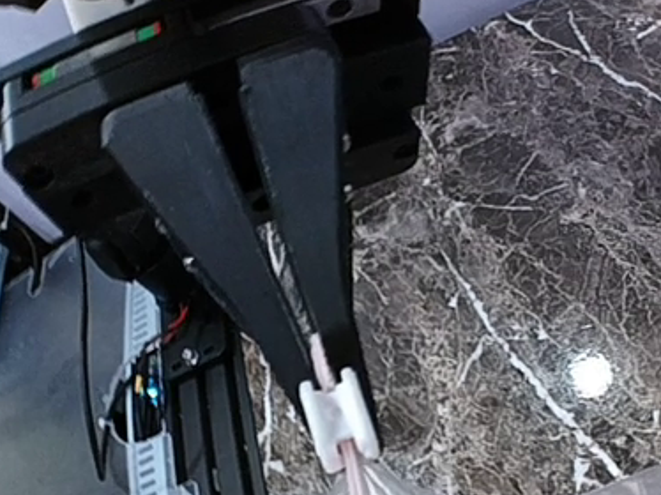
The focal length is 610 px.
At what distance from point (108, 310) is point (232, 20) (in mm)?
545

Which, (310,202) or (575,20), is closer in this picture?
(310,202)

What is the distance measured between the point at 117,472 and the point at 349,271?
44.9cm

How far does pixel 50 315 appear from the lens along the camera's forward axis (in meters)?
0.661

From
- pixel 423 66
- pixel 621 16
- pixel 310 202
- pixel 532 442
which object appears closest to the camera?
pixel 310 202

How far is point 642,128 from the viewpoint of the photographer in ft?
1.412

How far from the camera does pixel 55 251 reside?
2.419 feet

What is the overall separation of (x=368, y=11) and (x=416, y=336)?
1.033ft

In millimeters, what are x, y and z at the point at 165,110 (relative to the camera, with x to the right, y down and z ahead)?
(-31, -25, 108)

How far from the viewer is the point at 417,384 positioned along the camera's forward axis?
15.61 inches

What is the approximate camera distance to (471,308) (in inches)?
16.20

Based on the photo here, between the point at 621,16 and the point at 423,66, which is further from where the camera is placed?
the point at 621,16

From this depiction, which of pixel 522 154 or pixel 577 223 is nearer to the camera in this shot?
pixel 577 223

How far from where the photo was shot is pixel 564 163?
1.466 feet

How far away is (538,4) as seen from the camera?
58.2 cm

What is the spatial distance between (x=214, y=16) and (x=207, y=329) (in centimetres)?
41.7

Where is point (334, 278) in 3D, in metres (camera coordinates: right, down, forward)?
(0.001, 0.005, 0.107)

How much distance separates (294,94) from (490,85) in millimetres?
470

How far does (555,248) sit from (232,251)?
1.138ft

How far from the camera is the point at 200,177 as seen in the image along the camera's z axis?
107mm

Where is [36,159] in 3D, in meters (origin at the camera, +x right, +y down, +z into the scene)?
(-0.060, -0.018, 0.114)

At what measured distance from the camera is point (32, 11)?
0.633 ft

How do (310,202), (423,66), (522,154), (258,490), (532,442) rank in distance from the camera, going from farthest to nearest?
1. (522,154)
2. (258,490)
3. (532,442)
4. (423,66)
5. (310,202)
